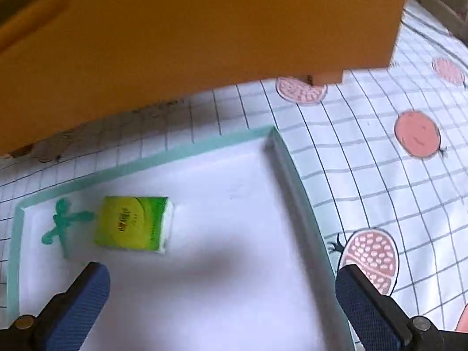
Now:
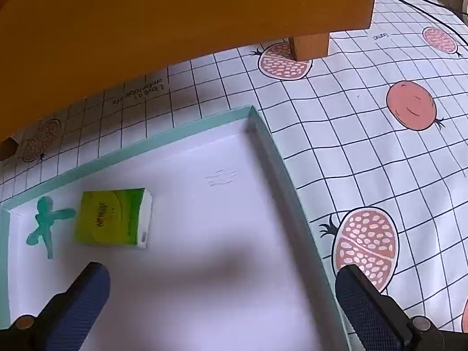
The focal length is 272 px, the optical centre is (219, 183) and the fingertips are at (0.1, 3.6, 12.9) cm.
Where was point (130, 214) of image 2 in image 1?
[153, 221]
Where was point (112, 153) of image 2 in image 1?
[131, 162]
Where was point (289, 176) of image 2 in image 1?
[306, 193]
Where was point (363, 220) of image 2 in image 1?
[367, 241]
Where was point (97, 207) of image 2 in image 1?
[120, 212]
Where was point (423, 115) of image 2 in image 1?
[428, 143]
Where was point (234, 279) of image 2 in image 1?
[245, 286]
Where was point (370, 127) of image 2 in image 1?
[378, 154]
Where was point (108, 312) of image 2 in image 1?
[108, 313]
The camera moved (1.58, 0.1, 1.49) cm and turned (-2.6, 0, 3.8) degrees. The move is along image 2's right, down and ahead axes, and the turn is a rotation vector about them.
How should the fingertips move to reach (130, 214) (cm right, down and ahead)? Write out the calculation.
Same point in image 1: (153, 221)
Lens distortion: small
Corrected for the turn = (153, 221) rotated by (2.6, 0, -3.8) degrees = (156, 213)
Shift in x = 156 - 130 = 26 px
Pixels from centre = 156 - 219 = -63 px
Depth = (focal length * move right - pixels from centre * move ahead) / shift = (272 * 1.58 - (-63) * 1.49) / 26 = (429.76 - (-93.87)) / 26 = 523.63 / 26 = 20.1 cm
Right of the camera ≈ -6.9 cm
Down from the camera ≈ 2.4 cm
Offset = (right, down, depth) - fingertips = (-6.9, 2.4, 20.1) - (0.1, 3.6, 12.9) = (-7.0, -1.2, 7.2) cm
Between the fingers? no
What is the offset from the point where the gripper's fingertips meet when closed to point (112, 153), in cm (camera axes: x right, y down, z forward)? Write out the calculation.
Same point in image 1: (131, 162)
Lens distortion: too large to triangulate
Depth by eye ≈ 23.4 cm
Right of the camera ≈ -9.8 cm
Down from the camera ≈ -2.8 cm
Offset = (right, down, depth) - fingertips = (-9.8, -2.8, 23.4) - (0.1, 3.6, 12.9) = (-9.9, -6.4, 10.5) cm
Between the fingers? no
